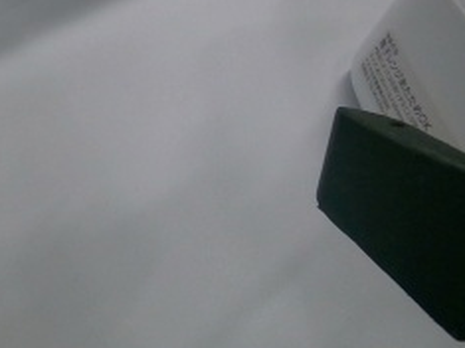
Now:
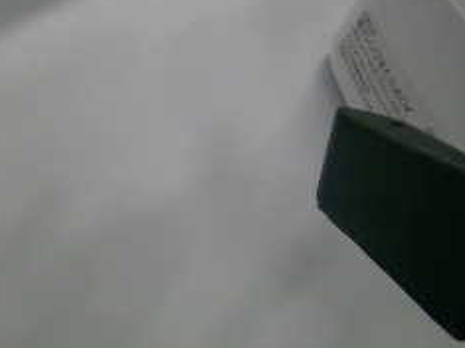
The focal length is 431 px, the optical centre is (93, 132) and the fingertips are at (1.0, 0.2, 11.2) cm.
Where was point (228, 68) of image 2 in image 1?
[251, 81]
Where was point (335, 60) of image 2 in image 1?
[356, 77]
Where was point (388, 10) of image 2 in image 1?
[411, 33]
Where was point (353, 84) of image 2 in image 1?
[373, 100]
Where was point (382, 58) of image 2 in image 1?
[404, 77]
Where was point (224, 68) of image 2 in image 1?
[247, 81]
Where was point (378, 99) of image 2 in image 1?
[398, 115]
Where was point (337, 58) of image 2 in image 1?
[358, 75]
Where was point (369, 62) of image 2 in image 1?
[390, 80]
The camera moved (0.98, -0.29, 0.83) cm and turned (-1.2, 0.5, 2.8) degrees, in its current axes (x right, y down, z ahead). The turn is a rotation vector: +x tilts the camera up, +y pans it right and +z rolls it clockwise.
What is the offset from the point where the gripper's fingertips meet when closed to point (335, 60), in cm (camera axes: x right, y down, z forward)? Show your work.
In image 1: (356, 77)
Lens distortion: small
With the camera's turn undone = (356, 77) rotated by (1.2, -0.5, -2.8) degrees = (348, 55)
Shift in x = 348 - 335 = 13 px
Pixels from centre = 348 - 93 = 255 px
Depth = (focal length × move right - pixels from centre × move ahead) / shift = (431 × 0.98 - 255 × 0.83) / 13 = (422.38 - 211.65) / 13 = 210.73 / 13 = 16.2 cm
Right of the camera = (x - centre x) × depth / focal length = (335 - 93) × 16.2 / 431 = 9.1 cm
Down from the camera = (y - centre y) × depth / focal length = (60 - 132) × 16.2 / 431 = -2.7 cm
Offset = (right, down, depth) - fingertips = (9.1, -2.7, 16.2) - (1.0, 0.2, 11.2) = (8.1, -2.9, 5.0) cm
Is that point where the fingertips would close? no
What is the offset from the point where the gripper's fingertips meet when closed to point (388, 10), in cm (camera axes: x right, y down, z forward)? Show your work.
In image 1: (411, 33)
Lens distortion: small
With the camera's turn undone = (411, 33) rotated by (1.2, -0.5, -2.8) degrees = (402, 9)
Shift in x = 402 - 388 = 14 px
Pixels from centre = 402 - 93 = 309 px
Depth = (focal length × move right - pixels from centre × move ahead) / shift = (431 × 0.98 - 309 × 0.83) / 14 = (422.38 - 256.47) / 14 = 165.91 / 14 = 11.9 cm
Right of the camera ≈ 8.3 cm
Down from the camera ≈ -3.4 cm
Offset = (right, down, depth) - fingertips = (8.3, -3.4, 11.9) - (1.0, 0.2, 11.2) = (7.3, -3.6, 0.7) cm
Is that point where the fingertips would close? no
